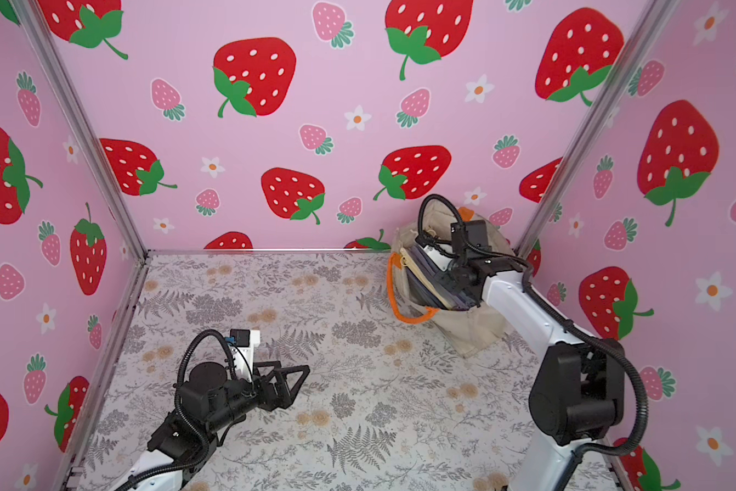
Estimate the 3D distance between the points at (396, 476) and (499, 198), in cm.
80.0
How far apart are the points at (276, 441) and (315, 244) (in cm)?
60.9
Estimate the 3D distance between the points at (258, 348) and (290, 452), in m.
0.275
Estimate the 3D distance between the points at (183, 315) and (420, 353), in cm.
64.0
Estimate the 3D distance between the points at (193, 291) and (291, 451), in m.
0.534
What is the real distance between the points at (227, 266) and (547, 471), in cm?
92.8
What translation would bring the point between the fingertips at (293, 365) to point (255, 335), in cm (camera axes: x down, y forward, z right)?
-6.5, -5.9, -6.5
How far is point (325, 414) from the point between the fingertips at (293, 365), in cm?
21.0
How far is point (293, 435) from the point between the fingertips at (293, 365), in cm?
21.0
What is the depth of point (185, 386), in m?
0.594
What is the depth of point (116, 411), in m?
0.920
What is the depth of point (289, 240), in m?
1.245
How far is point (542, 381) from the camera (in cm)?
52.7
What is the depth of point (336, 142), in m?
1.008
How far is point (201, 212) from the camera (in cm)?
116.4
